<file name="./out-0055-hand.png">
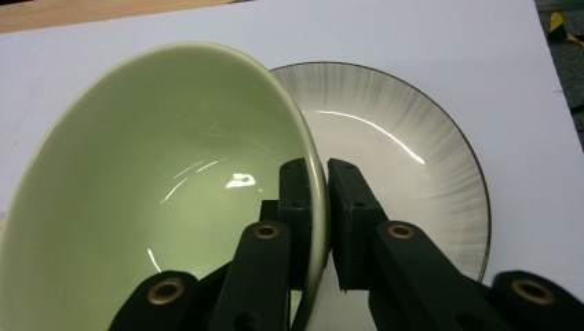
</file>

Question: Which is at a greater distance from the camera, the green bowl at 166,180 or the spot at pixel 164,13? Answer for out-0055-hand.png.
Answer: Seen from the camera, of the green bowl at 166,180 and the spot at pixel 164,13 the further one is the spot at pixel 164,13.

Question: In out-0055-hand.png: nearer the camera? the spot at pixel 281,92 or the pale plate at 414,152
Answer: Comparing the spot at pixel 281,92 with the pale plate at 414,152, the nearer to the camera is the spot at pixel 281,92.

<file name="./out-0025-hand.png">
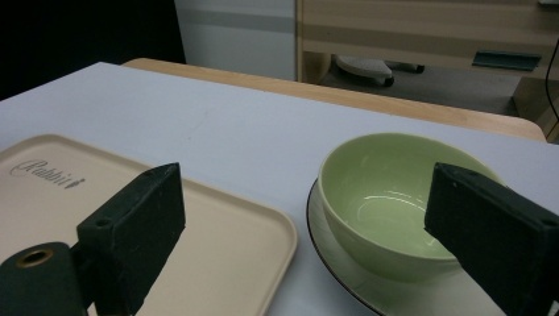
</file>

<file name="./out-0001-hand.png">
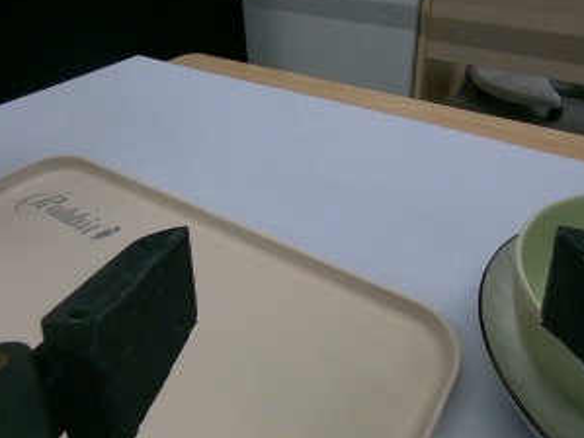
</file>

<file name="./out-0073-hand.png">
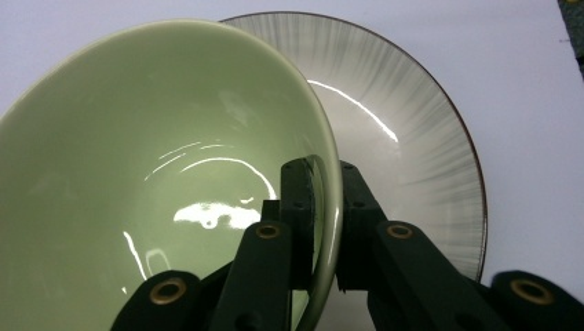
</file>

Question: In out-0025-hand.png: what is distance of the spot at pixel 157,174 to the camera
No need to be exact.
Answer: The spot at pixel 157,174 appears at a camera distance of 3 inches.

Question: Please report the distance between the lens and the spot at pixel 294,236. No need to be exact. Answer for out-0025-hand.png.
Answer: The spot at pixel 294,236 sits 9 inches from the camera.

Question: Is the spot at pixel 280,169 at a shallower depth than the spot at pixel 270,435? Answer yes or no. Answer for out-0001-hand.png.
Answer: No

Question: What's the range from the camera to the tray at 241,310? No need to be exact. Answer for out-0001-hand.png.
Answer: The tray at 241,310 has a depth from the camera of 10 inches.

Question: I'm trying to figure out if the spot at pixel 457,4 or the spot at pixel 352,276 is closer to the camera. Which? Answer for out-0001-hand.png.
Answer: Checking the spot at pixel 457,4 against the spot at pixel 352,276, the one with less depth is the spot at pixel 352,276.

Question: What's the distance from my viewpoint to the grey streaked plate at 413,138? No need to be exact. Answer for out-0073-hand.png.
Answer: The camera sees the grey streaked plate at 413,138 at a depth of 5 inches.

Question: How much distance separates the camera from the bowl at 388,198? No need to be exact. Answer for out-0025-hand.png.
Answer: The bowl at 388,198 appears at a camera distance of 10 inches.

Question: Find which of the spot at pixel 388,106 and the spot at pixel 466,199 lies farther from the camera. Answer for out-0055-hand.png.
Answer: Checking the spot at pixel 388,106 against the spot at pixel 466,199, the farther from the camera turns out to be the spot at pixel 388,106.

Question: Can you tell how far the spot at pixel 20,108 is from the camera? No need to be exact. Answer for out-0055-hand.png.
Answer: Relative to the camera, the spot at pixel 20,108 sits at a depth of 11 inches.

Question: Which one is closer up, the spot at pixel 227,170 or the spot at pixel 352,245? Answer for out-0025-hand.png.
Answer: Checking the spot at pixel 227,170 against the spot at pixel 352,245, the one with less depth is the spot at pixel 352,245.

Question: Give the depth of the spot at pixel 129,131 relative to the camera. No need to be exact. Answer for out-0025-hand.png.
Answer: The estimated depth of the spot at pixel 129,131 from the camera is 15 inches.

